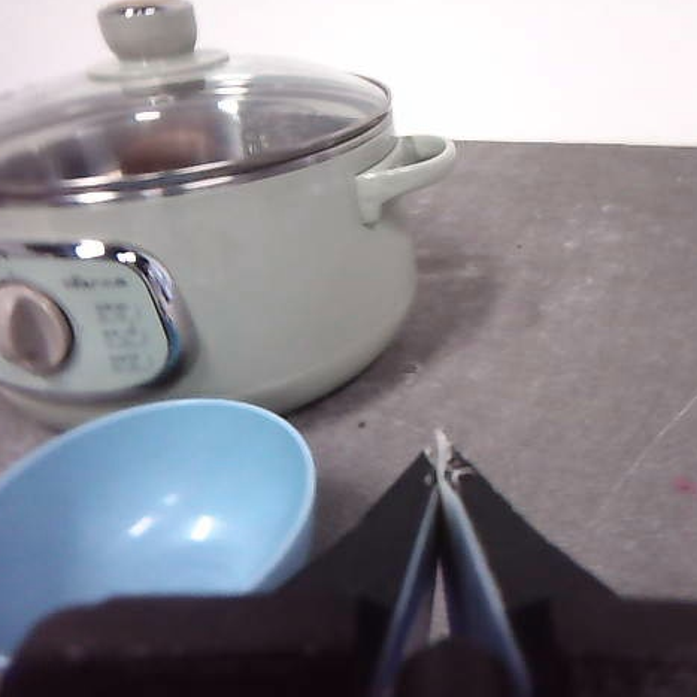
Do we move right or left to line up with the blue bowl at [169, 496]?
Answer: left
Along the gripper's forward direction, how far do the fingertips have left to the blue bowl?
Answer: 4.9 inches
